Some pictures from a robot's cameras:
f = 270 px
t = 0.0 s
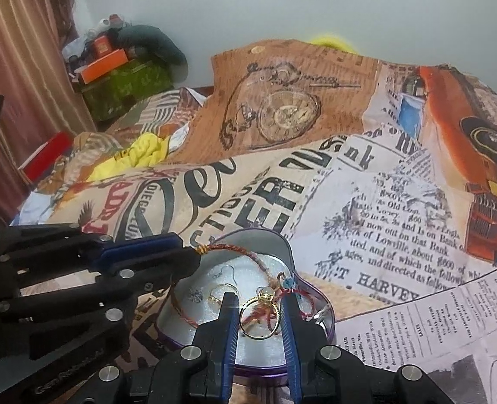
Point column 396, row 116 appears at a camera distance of 15.9 in.
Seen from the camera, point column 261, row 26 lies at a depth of 46.9 in.
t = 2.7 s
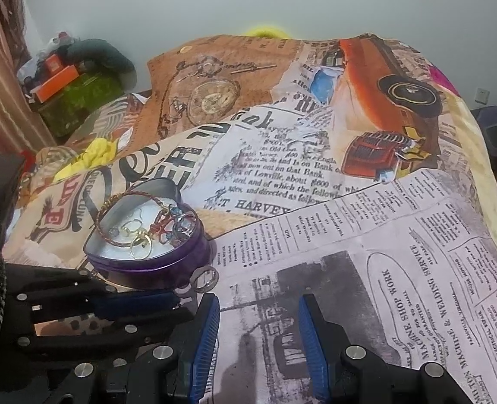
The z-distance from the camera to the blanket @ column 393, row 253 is 6.5 in.
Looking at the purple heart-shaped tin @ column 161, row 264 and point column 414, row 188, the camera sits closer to the purple heart-shaped tin @ column 161, row 264.
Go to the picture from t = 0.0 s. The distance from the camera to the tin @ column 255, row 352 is 4.9 in.
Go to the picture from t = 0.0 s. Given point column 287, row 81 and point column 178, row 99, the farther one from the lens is point column 178, row 99.
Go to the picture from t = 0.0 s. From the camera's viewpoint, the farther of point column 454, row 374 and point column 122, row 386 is point column 454, row 374.
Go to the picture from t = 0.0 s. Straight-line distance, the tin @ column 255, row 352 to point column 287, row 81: 20.8 in.
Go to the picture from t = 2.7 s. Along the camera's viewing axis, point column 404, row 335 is 4.8 in out.
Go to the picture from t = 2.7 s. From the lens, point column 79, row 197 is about 12.6 in away.
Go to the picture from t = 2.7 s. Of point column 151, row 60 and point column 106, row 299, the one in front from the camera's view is point column 106, row 299.
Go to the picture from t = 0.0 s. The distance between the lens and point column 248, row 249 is 7.2 in.
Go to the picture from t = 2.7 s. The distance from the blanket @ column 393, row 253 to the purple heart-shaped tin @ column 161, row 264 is 6.5 in.
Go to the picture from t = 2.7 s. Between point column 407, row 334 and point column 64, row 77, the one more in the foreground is point column 407, row 334.
